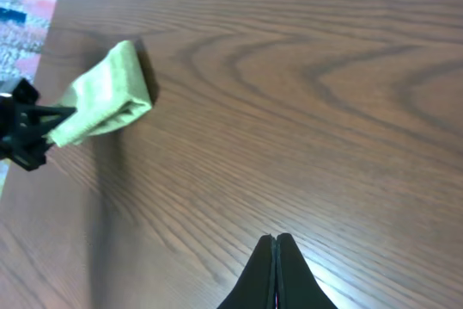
viewer distance to the cloth: 0.405 m
longest extent of the cloth: 0.162 m
